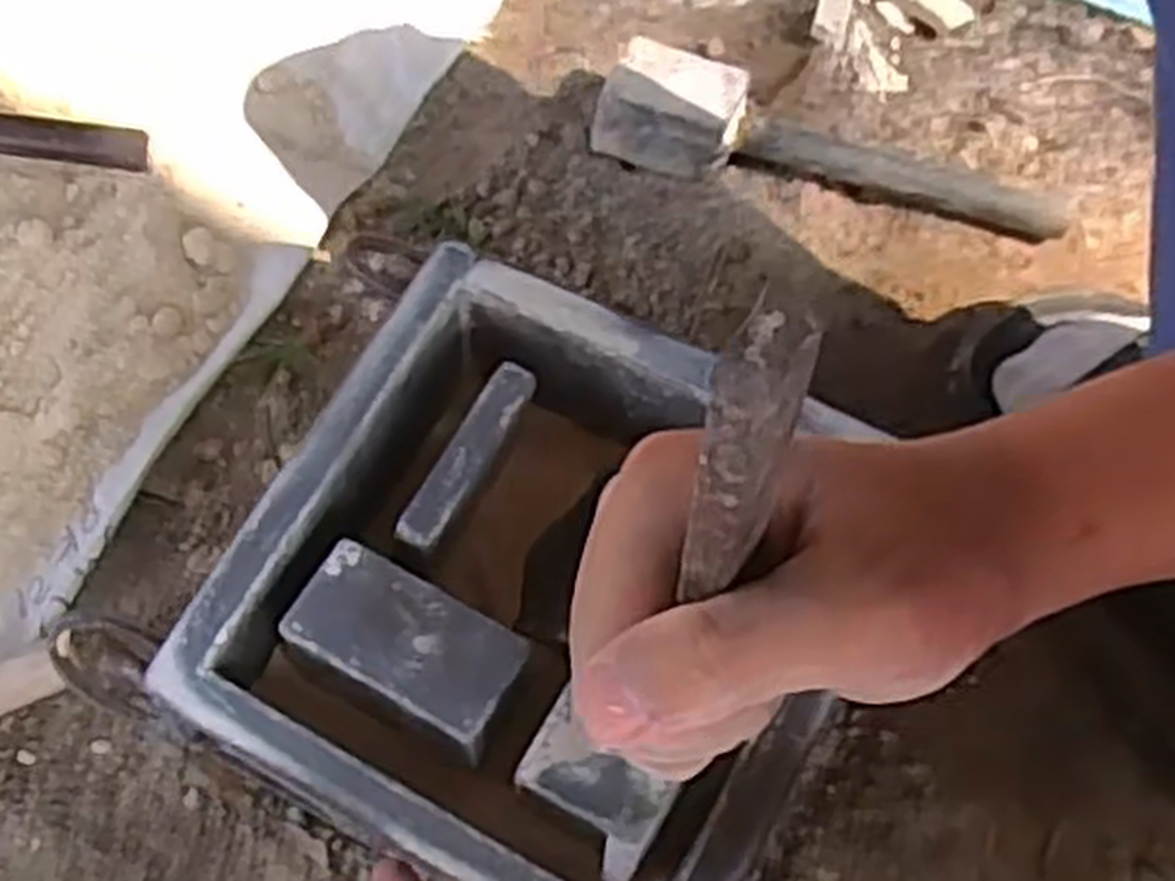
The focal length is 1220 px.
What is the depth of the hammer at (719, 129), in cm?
68.7
